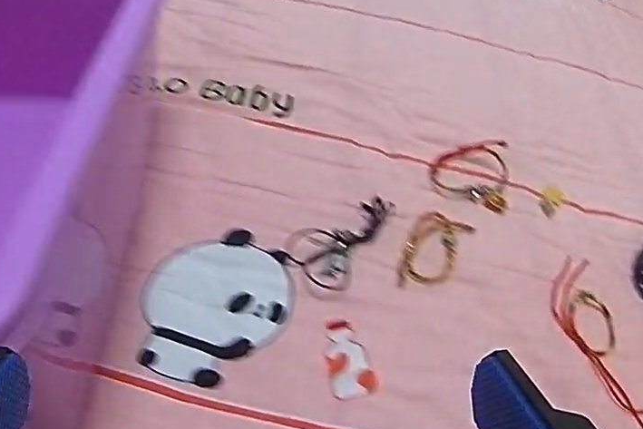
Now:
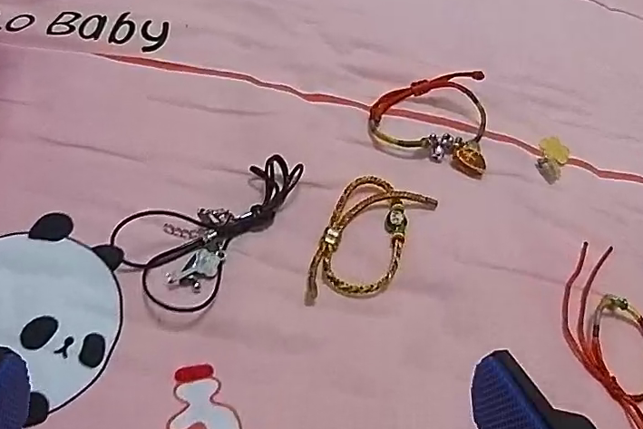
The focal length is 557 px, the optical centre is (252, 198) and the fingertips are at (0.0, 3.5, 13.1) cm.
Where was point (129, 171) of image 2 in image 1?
[281, 203]
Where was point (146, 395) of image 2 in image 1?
[311, 338]
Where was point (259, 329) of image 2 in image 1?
[372, 301]
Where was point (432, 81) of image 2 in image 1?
[472, 146]
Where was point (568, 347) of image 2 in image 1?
[554, 320]
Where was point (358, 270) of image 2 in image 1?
[427, 268]
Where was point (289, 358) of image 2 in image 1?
[390, 317]
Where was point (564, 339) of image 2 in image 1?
[552, 315]
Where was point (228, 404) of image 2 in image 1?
[358, 343]
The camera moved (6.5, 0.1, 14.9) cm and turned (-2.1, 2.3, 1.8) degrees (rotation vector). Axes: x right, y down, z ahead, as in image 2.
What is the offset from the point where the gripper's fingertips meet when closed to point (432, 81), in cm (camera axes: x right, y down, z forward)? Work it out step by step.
In image 1: (472, 146)
Lens distortion: large, but it mostly cancels out here
Without the rotation = (472, 146) rotated by (2.1, -2.3, -1.8) degrees = (445, 120)
Parallax in y = 120 − 81 = 39 px
Pixels from centre = 120 − 198 = -78 px
Depth = (focal length × move down − pixels from centre × move ahead) / parallax = (557 × 0.1 − (-78) × 14.9) / 39 = (55.7 − (-1162.2)) / 39 = 1217.9 / 39 = 31.2 cm
Right of the camera ≈ 10.6 cm
Down from the camera ≈ -6.9 cm
Offset = (right, down, depth) − fingertips = (10.6, -6.9, 31.2) − (0.0, 3.5, 13.1) = (10.6, -10.4, 18.1) cm
Between the fingers? no
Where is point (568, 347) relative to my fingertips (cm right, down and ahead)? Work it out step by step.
In image 1: (554, 320)
Lens distortion: large, but it mostly cancels out here
Without the rotation = (554, 320) rotated by (2.1, -2.3, -1.8) degrees = (527, 288)
Parallax in y = 288 − 347 = -59 px
Pixels from centre = 288 − 198 = 90 px
Depth = (focal length × move down − pixels from centre × move ahead) / parallax = (557 × 0.1 − 90 × 14.9) / (-59) = (55.7 − 1341) / (-59) = -1285.3 / (-59) = 21.8 cm
Right of the camera ≈ 14.4 cm
Down from the camera ≈ 6.8 cm
Offset = (right, down, depth) − fingertips = (14.4, 6.8, 21.8) − (0.0, 3.5, 13.1) = (14.4, 3.3, 8.7) cm
Between the fingers? no
